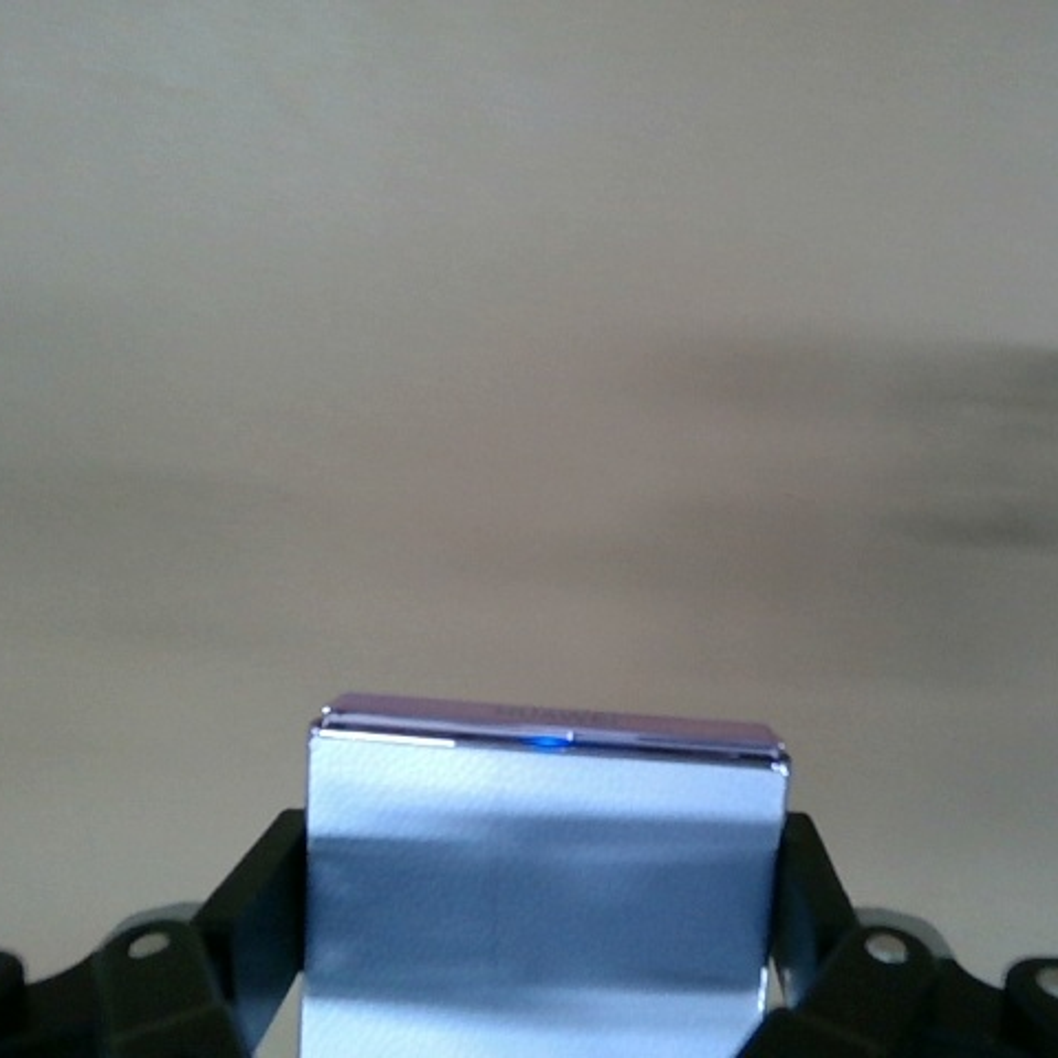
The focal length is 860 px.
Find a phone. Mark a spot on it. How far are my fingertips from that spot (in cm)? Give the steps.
Where the fingertips would meet: at (553, 842), depth ≈ 16.4 cm
Phone: at (538, 882), depth ≈ 13.5 cm
Forward = object depth - fingertip depth = 13.5 - 16.4 = -2.9 cm
Right of the fingertips ≈ 0.0 cm
Down from the fingertips ≈ -0.4 cm
Distance = sqrt(forward^2 + right^2 + down^2) = sqrt((-2.9)^2 + 0.0^2 + (-0.4)^2) = 2.9 cm
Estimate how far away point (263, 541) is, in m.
0.452
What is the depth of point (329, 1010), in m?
0.138
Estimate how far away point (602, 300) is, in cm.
40.2
